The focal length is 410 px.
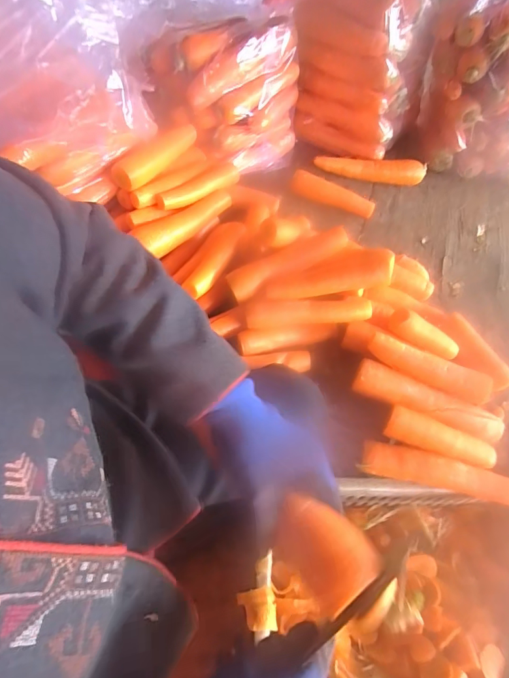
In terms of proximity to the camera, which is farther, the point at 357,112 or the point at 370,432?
the point at 357,112

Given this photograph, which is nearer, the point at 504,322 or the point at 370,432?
the point at 370,432

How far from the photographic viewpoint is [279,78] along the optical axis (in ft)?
2.408

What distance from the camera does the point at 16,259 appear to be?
0.783ft

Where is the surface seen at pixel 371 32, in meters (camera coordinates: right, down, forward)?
(0.204, -0.532, 0.692)

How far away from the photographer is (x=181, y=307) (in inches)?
13.63

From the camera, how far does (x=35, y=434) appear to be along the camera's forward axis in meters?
0.216

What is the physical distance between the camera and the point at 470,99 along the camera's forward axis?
0.746 metres

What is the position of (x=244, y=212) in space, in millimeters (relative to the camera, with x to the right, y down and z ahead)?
(-16, -233, 745)

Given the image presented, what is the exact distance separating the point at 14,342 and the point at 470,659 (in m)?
0.605

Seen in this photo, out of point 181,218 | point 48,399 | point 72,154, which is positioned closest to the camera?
point 48,399

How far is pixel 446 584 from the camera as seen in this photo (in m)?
0.558

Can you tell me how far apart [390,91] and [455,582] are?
0.830m

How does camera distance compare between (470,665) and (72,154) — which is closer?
(470,665)

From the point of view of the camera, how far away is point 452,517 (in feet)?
2.025

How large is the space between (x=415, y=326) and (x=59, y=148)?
55.6cm

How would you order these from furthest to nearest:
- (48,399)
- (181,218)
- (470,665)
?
(181,218) > (470,665) > (48,399)

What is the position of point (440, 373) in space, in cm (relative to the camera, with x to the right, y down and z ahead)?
(26.2, 4.7, 55.8)

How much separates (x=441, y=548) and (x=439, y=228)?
1.886 feet

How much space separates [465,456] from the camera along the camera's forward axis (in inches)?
20.77

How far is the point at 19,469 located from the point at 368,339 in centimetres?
46.9

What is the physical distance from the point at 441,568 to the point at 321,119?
0.876m

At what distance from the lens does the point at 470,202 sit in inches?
32.55
